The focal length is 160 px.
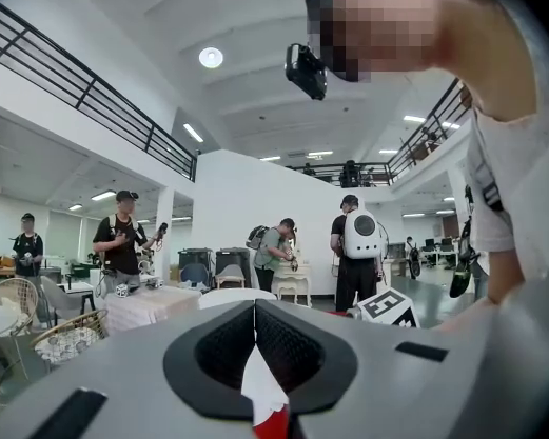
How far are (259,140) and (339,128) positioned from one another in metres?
2.58

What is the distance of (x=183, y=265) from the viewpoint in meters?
2.33

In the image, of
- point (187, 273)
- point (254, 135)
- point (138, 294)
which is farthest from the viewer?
point (254, 135)

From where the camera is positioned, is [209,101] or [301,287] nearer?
[301,287]

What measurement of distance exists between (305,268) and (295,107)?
4118mm

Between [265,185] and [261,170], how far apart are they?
13.87 inches

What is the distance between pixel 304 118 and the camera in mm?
4224

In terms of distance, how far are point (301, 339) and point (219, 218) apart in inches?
123.68

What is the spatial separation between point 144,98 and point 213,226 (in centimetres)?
283.2

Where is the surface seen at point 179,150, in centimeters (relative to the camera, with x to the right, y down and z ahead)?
(-211.1, -162.1, 308.5)

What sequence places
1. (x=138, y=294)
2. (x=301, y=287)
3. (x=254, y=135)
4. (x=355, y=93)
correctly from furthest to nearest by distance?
(x=254, y=135)
(x=355, y=93)
(x=301, y=287)
(x=138, y=294)

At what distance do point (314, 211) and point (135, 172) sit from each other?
121.62 inches

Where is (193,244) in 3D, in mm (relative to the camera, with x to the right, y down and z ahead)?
(-1661, 517, 2977)

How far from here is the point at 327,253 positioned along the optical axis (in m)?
2.76

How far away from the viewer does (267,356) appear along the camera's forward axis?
85 millimetres

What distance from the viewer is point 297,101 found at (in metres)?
3.74

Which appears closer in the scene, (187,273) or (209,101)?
(187,273)

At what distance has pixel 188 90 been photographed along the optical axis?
2.82 meters

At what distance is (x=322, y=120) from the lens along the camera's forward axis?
166.57 inches

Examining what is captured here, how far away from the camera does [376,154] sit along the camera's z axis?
5.07 m

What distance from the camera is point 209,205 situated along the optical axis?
308.4 centimetres

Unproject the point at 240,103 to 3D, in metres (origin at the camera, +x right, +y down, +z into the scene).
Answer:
(-0.844, -3.206, 3.782)

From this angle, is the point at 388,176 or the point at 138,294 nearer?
the point at 138,294
